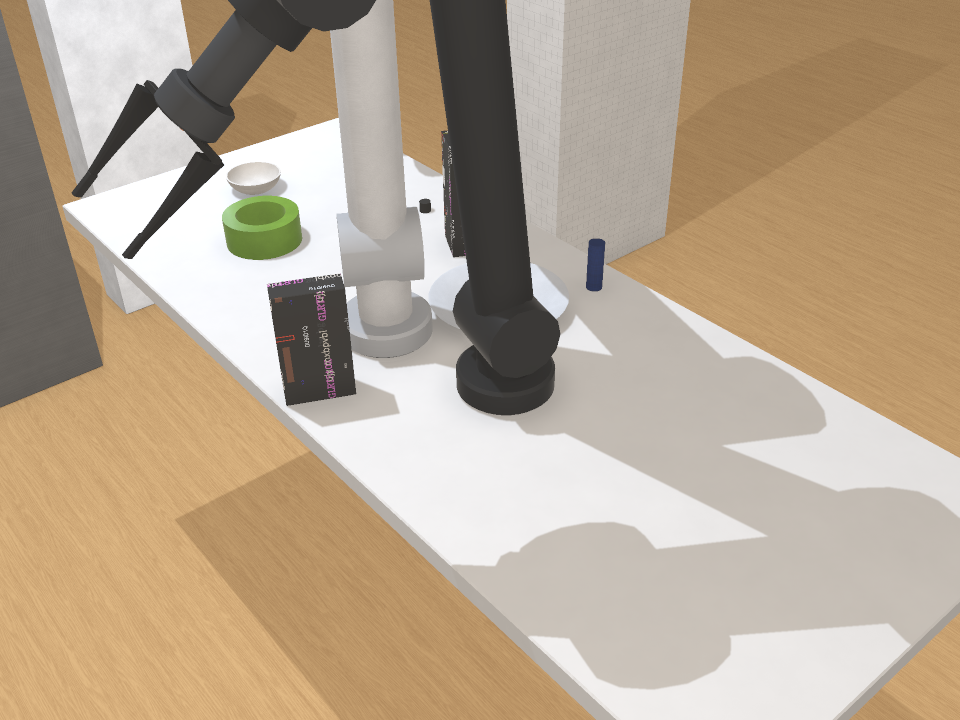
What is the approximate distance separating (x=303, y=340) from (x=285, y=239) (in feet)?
1.236

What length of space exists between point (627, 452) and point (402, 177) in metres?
0.425

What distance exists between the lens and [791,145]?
3.652 meters

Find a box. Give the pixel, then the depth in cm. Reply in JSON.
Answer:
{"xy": [312, 338], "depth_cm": 120.4}

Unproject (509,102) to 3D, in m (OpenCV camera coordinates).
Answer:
(0.030, -0.259, 1.025)

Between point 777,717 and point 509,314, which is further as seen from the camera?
point 509,314

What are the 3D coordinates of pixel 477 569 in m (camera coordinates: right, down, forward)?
(-0.003, 0.213, 1.036)

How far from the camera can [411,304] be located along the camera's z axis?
1.344 metres

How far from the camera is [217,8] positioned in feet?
16.367

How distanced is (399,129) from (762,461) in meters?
0.570

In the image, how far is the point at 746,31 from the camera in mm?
4630

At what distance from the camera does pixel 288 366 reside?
3.998ft

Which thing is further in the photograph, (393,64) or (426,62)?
(426,62)

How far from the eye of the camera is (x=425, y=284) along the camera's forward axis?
1474mm

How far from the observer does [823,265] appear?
298.9cm

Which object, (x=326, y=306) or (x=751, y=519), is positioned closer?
(x=751, y=519)

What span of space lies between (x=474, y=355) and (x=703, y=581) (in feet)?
1.348

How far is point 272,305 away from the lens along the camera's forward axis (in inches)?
45.85
